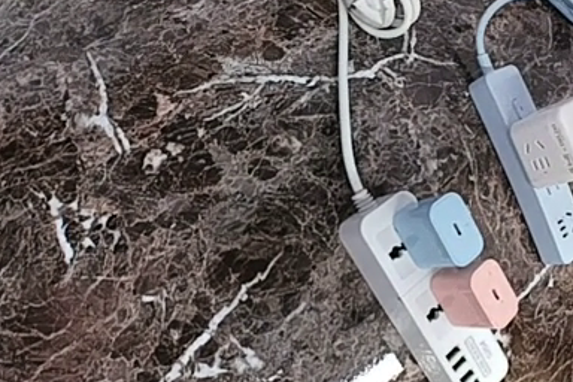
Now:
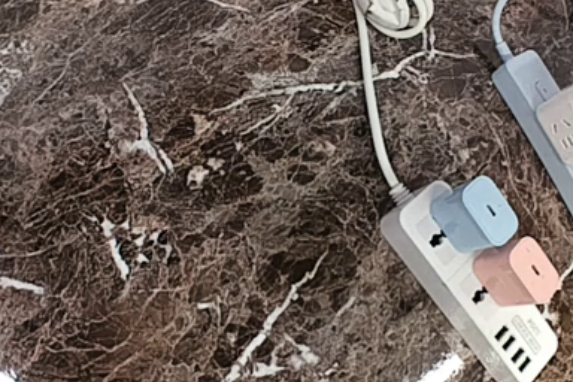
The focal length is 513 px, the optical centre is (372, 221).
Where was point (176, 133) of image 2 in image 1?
[137, 112]
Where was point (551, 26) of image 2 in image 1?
[534, 42]
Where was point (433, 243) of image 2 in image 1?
[392, 256]
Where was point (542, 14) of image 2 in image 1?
[526, 29]
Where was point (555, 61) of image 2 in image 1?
[534, 79]
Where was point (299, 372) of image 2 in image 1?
[242, 376]
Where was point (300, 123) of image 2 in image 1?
[267, 115]
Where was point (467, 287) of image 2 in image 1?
[423, 303]
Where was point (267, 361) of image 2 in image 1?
[210, 362]
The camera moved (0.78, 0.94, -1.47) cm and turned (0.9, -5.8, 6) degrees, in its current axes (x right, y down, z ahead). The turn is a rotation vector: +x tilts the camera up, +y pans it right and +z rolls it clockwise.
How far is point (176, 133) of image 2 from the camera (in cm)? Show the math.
In image 1: (137, 112)
Lens distortion: too large to triangulate
Depth by eye ≈ 31.5 cm
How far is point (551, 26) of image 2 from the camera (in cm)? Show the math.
In image 1: (534, 42)
Lens distortion: too large to triangulate
Depth by eye ≈ 47.1 cm
